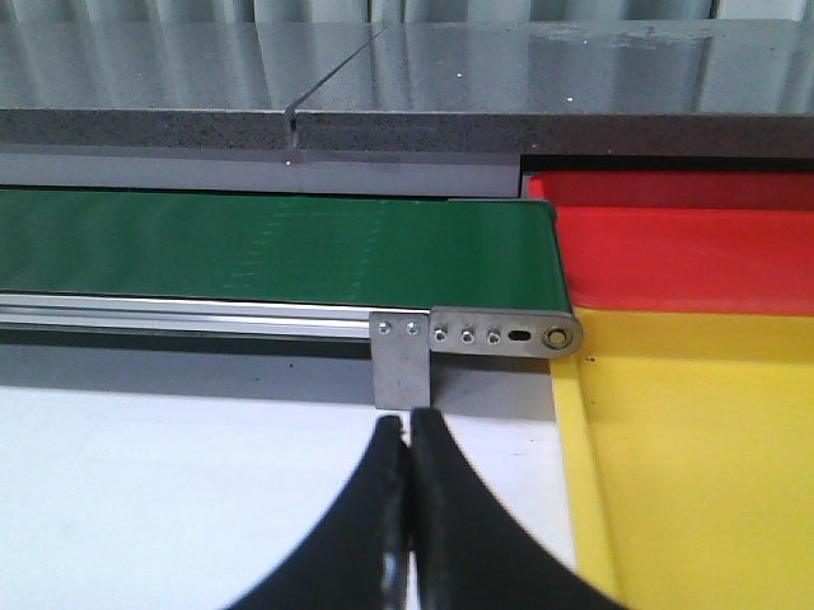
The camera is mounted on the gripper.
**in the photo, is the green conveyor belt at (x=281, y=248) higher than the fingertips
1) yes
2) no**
1

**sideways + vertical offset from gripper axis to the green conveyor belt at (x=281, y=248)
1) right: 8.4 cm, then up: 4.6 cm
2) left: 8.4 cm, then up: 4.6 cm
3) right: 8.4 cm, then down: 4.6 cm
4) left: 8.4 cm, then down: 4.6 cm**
4

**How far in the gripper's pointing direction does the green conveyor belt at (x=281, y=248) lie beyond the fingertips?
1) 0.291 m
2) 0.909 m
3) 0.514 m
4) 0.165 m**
1

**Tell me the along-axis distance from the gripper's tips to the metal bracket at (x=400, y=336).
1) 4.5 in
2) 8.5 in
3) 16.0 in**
2

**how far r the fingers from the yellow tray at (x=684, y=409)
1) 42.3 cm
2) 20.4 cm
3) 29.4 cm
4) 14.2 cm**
3

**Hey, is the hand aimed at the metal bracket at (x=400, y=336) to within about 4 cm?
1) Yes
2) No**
2

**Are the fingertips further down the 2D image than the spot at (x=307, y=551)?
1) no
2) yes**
1

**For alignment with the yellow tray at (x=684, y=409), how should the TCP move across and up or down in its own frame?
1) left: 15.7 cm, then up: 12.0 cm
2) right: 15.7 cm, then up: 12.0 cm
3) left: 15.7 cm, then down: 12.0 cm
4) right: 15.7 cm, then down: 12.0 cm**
4

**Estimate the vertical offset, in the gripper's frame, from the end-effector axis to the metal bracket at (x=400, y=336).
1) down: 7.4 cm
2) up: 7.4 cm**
1

